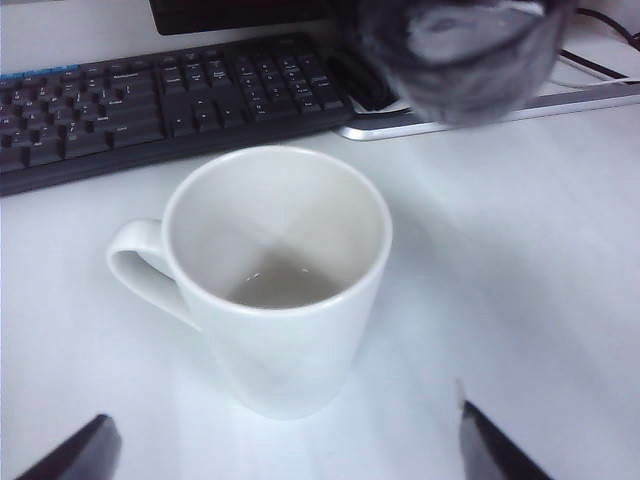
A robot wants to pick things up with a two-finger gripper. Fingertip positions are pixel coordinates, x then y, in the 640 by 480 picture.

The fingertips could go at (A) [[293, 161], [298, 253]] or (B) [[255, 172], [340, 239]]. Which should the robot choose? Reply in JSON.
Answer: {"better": "A", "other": "finger_hits_object"}

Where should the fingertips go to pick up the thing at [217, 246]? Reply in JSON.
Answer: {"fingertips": [[184, 341], [394, 258]]}

